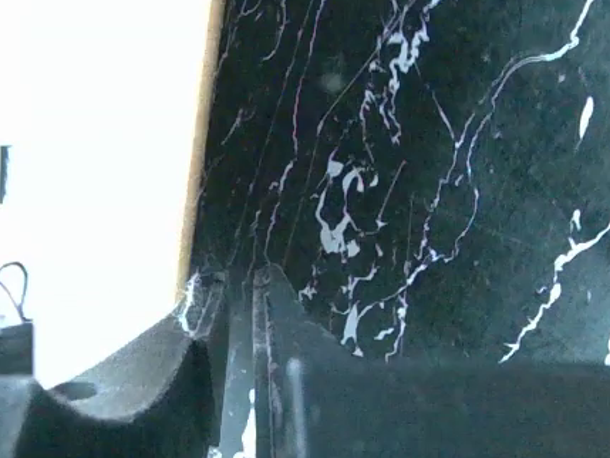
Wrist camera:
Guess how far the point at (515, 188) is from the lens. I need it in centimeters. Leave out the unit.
18.9
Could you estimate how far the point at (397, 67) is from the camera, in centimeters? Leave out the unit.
22.2
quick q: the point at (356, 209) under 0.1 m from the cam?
No
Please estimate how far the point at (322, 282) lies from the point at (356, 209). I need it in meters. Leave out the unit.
0.040
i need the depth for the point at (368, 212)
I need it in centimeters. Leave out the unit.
24.3
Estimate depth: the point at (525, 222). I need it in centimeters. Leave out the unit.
18.7
